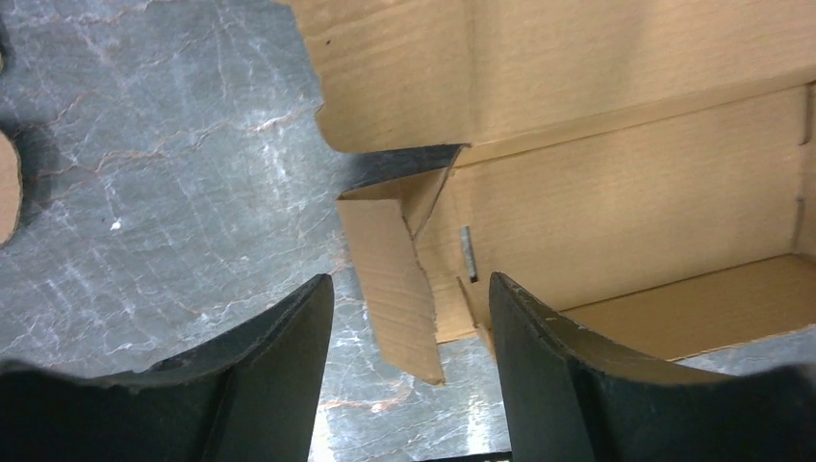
(1) Is the gripper going to be short of the cardboard at (12, 218) even after moving 8.7 centimetres in the direction it points? Yes or no?
Solution: No
(2) Moving forward 8 centimetres along where it's aimed, does the hand stay short of the box at (622, 192)? Yes or no?
Solution: No
(3) Is the arm lined up on the box at (622, 192), give or take 5 centimetres? Yes or no?
Solution: No
